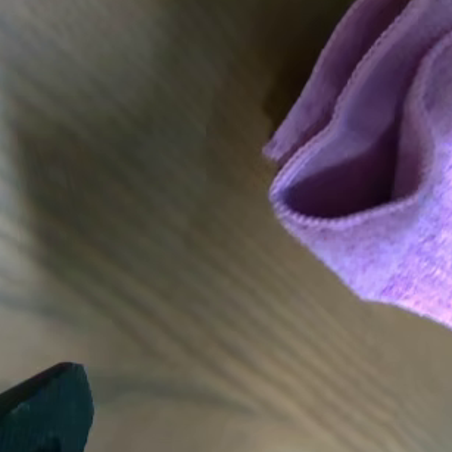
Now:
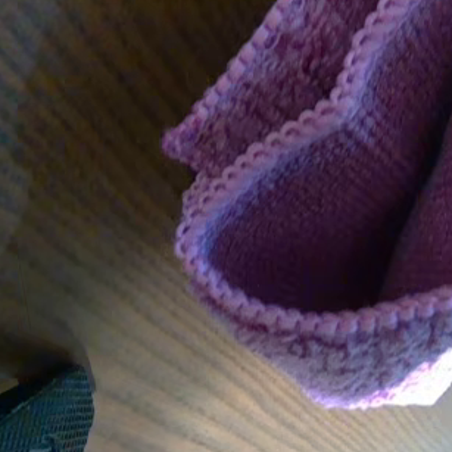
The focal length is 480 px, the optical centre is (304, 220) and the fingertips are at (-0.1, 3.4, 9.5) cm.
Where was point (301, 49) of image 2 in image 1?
[318, 106]
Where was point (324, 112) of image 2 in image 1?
[328, 131]
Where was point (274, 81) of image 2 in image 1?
[309, 121]
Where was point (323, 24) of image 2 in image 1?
[329, 92]
